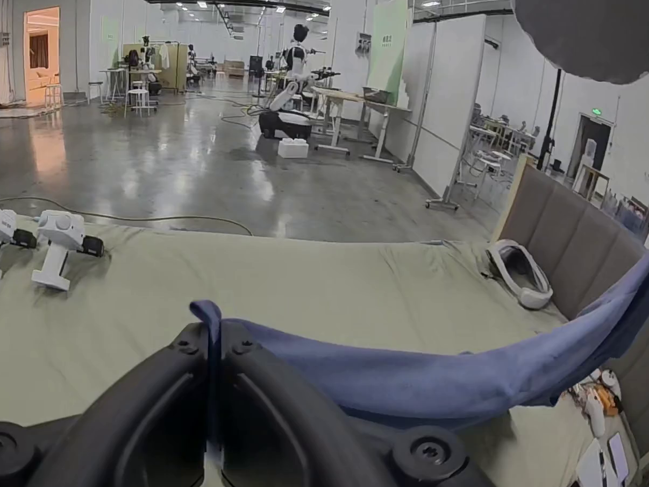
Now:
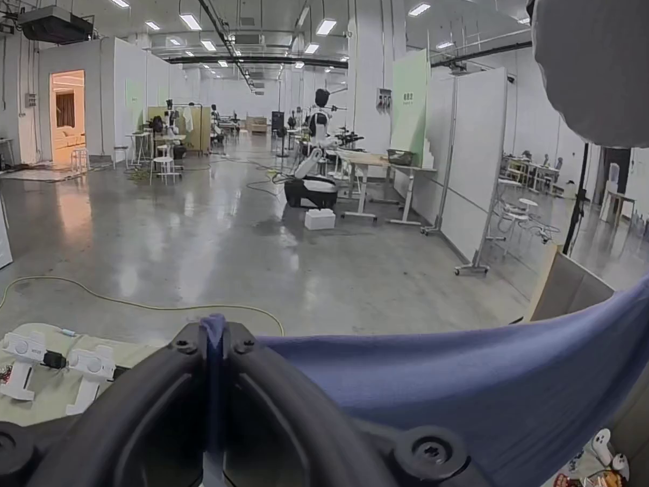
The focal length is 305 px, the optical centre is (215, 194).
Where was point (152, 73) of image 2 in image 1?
[129, 11]
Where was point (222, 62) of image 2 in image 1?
[202, 3]
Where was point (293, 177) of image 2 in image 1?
[268, 109]
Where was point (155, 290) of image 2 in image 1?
[129, 204]
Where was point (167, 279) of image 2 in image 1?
[141, 195]
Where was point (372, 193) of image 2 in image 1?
[347, 133]
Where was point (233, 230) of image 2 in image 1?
[206, 156]
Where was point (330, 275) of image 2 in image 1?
[302, 196]
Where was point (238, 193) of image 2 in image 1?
[213, 127]
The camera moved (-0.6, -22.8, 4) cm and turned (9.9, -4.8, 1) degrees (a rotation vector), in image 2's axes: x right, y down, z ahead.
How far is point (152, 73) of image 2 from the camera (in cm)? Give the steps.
Match in image 1: (129, 11)
Lens distortion: too large to triangulate
Depth ~ 723.8 cm
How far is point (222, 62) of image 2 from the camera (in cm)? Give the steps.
Match in image 1: (202, 3)
Lens distortion: too large to triangulate
Depth ~ 679.7 cm
